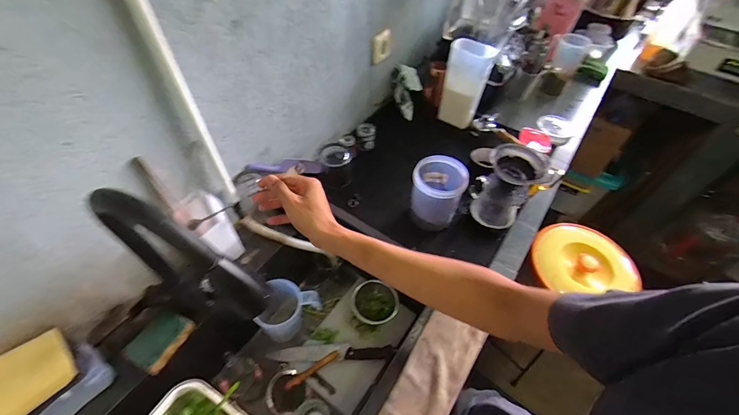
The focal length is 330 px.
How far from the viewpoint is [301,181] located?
518mm

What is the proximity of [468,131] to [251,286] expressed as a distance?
850 millimetres

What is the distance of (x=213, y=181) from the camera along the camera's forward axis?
0.656 metres

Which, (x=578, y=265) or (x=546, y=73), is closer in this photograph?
(x=578, y=265)

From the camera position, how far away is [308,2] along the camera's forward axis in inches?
25.78

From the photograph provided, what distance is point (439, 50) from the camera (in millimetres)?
1057

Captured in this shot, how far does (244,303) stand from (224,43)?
0.428 metres

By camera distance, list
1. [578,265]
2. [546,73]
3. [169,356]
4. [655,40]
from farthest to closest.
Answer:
[655,40], [546,73], [578,265], [169,356]

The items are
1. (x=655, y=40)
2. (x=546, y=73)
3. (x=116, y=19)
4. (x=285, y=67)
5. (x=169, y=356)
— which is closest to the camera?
(x=116, y=19)

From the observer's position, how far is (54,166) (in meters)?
0.435

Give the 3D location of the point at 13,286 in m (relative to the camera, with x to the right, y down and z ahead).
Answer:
(-0.503, 0.111, 0.467)

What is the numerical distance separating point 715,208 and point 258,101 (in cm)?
207.9

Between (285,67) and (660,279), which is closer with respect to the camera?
(285,67)

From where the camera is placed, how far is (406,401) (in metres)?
0.584

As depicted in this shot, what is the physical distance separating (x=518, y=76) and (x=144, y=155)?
1090mm

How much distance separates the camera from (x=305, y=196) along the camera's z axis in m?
0.505

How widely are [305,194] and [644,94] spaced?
1590mm

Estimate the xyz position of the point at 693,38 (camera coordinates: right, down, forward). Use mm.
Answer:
(1200, -626, 1223)

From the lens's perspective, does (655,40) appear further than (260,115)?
Yes

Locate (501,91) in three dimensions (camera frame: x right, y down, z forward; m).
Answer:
(0.446, -0.395, 1.120)

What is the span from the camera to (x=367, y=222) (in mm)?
832

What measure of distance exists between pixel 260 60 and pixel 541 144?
0.866 metres

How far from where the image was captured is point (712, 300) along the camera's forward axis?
0.842 feet
